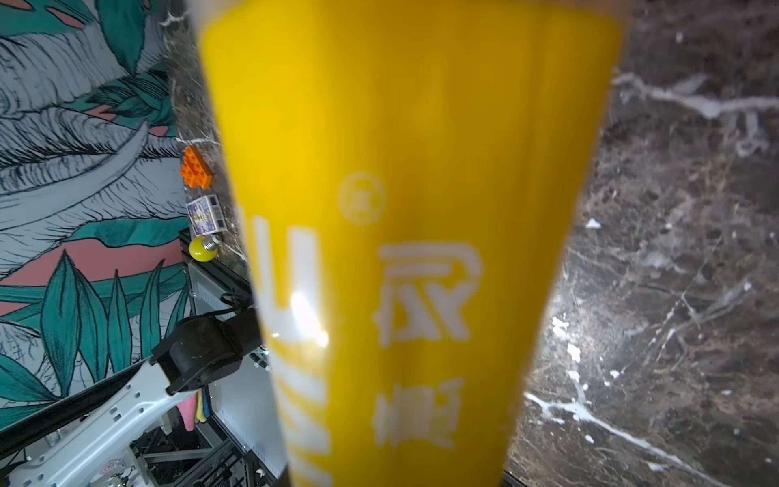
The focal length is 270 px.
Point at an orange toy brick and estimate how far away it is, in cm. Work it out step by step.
Pixel: (196, 173)
Opposite edges: (184, 153), (204, 188)
Size in pixels = sqrt((204 - 184)^2 + (188 - 153)^2) = 40 px
Physical size: about 6.6 cm
Depth = focal length * physical size / size in pixels = 270 * 6.6 / 40 = 44.5 cm
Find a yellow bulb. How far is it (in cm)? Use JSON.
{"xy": [198, 252], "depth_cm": 49.6}
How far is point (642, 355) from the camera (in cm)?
19.9
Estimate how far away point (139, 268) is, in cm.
57.7
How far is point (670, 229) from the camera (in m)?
0.173
